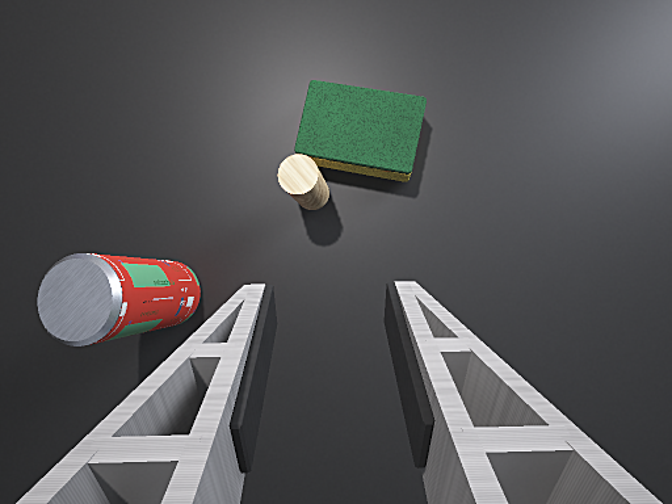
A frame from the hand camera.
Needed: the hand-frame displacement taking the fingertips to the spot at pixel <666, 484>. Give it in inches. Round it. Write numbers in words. eleven inches right, eleven inches down, four inches forward
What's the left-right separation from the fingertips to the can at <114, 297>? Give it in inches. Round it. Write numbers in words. six inches left
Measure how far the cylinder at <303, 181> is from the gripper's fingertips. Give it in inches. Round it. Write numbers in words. nine inches
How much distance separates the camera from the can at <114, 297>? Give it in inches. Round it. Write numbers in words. ten inches
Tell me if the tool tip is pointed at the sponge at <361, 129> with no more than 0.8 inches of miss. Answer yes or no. no
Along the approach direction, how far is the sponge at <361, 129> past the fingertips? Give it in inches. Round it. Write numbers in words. eleven inches
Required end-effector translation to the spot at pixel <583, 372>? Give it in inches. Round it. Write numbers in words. nine inches right, eight inches down, six inches forward
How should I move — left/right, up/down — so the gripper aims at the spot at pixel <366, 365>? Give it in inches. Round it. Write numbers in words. one inch right, eight inches down
